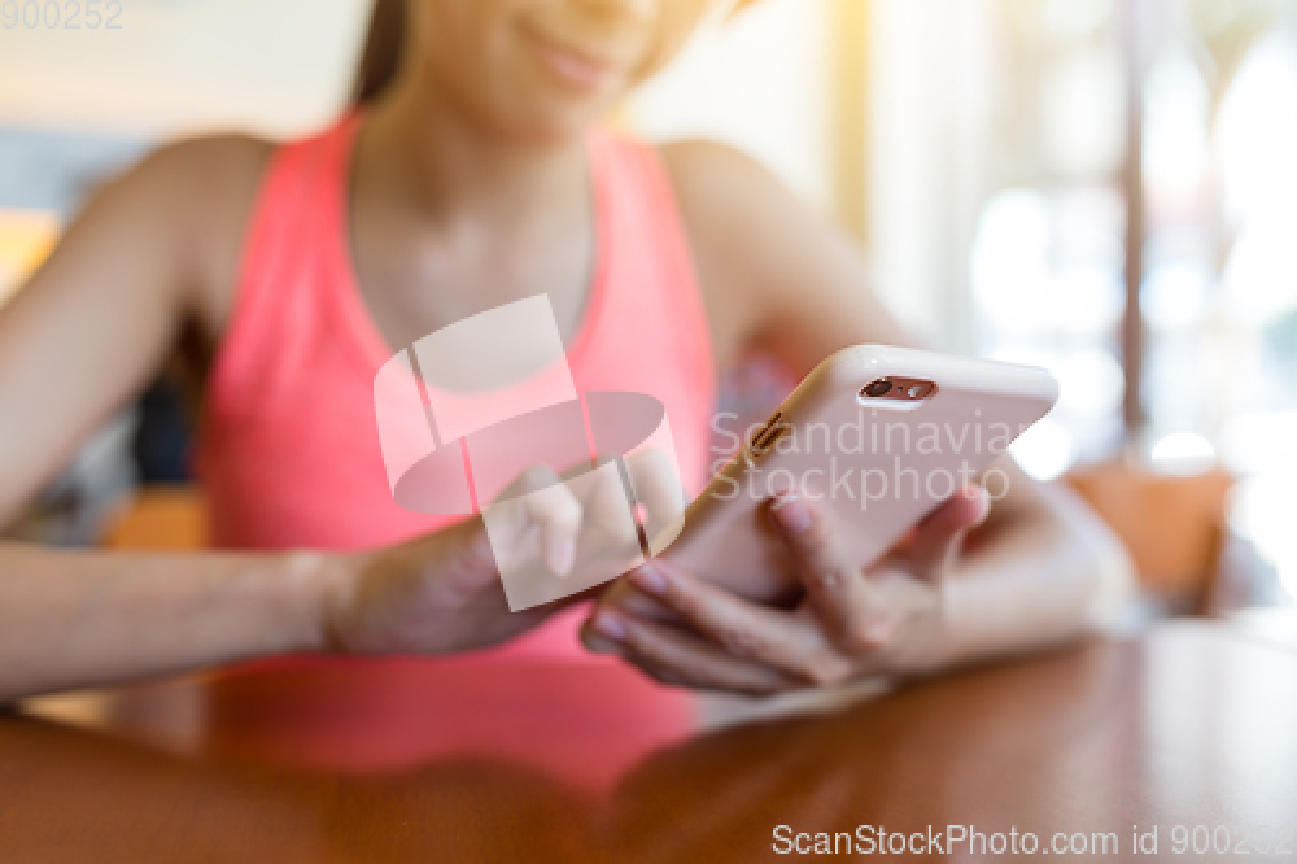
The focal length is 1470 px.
- front-most of the point at <219, 151>, the white smartphone @ <862, 460>: white smartphone @ <862, 460>
- farther of the point at <636, 9> and the point at <512, 177>: point at <512, 177>
- the point at <582, 79> distance to camera (centimetres): 46.4
- estimated 3D distance, the white smartphone @ <862, 460> to the point at <636, 9> (centimetres): 15.1
- Euclidean distance the point at <582, 79> to the point at <219, 151> (centimetres): 20.8
